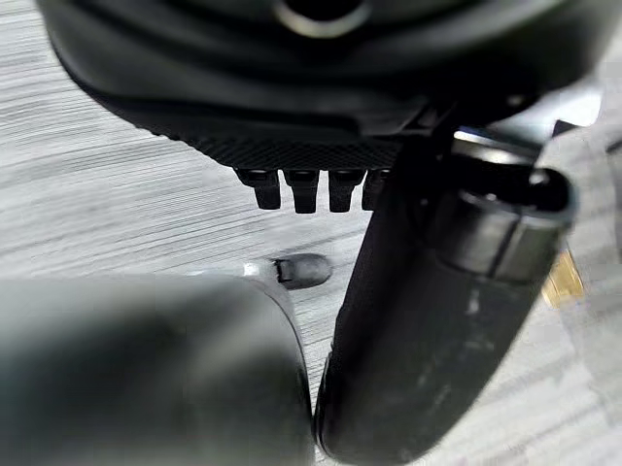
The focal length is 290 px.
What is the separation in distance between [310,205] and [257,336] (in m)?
0.087

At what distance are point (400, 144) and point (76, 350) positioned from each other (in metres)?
0.093

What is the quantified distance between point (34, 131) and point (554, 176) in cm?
86.9

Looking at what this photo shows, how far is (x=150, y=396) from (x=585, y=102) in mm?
105

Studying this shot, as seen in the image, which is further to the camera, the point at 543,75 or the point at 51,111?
the point at 51,111

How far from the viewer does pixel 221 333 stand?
9.3 cm

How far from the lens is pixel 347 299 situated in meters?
0.068

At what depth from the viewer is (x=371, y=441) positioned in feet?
0.239

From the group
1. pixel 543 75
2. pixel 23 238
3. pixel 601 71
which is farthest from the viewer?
pixel 601 71

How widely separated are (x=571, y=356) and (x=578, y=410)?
0.382 ft

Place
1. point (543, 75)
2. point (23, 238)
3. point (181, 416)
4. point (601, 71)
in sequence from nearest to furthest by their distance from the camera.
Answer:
1. point (543, 75)
2. point (181, 416)
3. point (23, 238)
4. point (601, 71)

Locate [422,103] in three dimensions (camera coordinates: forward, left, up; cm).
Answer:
(5.0, -1.6, 2.4)

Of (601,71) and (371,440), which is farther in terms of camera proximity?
(601,71)

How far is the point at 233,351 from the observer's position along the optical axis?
0.089 metres

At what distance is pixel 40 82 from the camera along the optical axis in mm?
615

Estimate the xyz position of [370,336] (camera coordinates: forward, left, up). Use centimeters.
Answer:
(6.0, -0.9, -1.9)

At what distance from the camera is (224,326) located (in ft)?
0.317

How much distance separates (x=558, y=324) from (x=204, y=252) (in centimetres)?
80.7

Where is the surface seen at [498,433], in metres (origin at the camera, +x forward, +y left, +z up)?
(0.624, -0.363, -0.399)

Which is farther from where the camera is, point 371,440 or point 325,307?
point 325,307

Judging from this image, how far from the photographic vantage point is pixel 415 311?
0.052m

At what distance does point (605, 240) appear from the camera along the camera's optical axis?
0.740 m

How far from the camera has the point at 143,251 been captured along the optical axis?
1.902 feet
